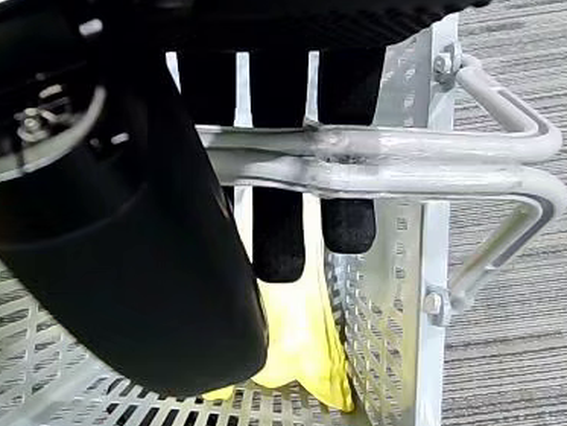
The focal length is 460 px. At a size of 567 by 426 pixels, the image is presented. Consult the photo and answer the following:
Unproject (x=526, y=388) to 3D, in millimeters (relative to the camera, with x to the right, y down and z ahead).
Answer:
(284, 206, 576)

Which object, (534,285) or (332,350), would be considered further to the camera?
(534,285)

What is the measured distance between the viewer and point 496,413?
1.863 ft

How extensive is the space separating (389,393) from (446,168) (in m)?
0.213

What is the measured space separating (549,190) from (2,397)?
31.4cm

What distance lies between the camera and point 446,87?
0.233 metres

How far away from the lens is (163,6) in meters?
0.050

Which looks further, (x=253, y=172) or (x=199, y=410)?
(x=199, y=410)

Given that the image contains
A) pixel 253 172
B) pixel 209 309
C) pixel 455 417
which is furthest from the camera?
pixel 455 417

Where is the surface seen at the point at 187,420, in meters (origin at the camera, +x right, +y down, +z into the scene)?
(-0.069, 0.149, 0.330)

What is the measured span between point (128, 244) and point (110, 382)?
36.0cm

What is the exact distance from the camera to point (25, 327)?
293 mm

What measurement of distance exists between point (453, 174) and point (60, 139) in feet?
0.288

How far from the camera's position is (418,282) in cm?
24.4

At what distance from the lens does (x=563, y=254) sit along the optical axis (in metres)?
0.624

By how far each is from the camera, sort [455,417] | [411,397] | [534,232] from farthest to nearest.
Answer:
1. [455,417]
2. [411,397]
3. [534,232]

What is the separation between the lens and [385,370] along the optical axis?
291 mm

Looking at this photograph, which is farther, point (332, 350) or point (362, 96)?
point (332, 350)

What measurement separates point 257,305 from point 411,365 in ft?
0.649

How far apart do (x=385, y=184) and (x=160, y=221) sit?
0.063 m

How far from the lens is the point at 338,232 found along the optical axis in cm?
12.3

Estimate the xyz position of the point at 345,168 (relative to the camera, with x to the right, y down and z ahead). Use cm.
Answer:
(1.3, -1.0, 10.1)

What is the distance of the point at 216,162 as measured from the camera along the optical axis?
101mm
